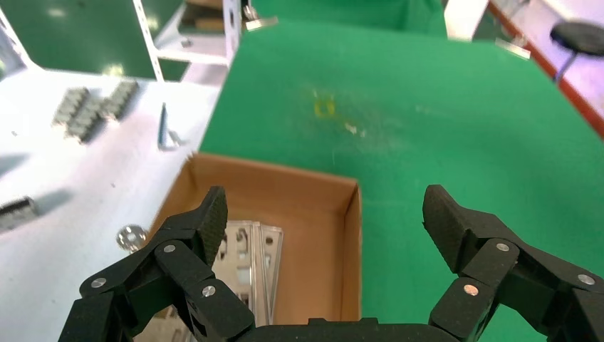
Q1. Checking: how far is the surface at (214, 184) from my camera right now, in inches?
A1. About 13.3in.

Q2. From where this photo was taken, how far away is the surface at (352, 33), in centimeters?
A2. About 64.6cm.

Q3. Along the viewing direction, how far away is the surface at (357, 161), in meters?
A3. About 0.407m.

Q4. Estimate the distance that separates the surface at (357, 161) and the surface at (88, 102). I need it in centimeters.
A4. About 54.9cm.

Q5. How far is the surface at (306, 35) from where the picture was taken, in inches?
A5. About 24.4in.

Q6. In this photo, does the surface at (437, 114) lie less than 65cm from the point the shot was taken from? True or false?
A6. True.

